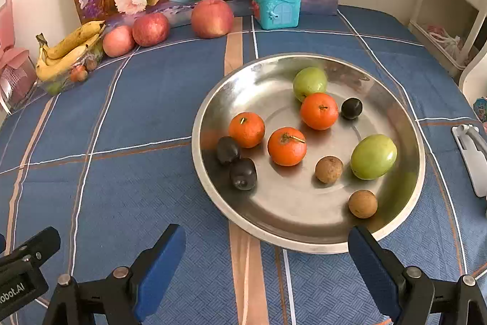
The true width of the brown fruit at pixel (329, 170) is 3cm.
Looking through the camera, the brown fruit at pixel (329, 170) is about 19cm away.
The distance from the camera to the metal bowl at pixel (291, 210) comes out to 19cm.
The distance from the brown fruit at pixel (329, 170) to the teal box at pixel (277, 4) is 30cm.
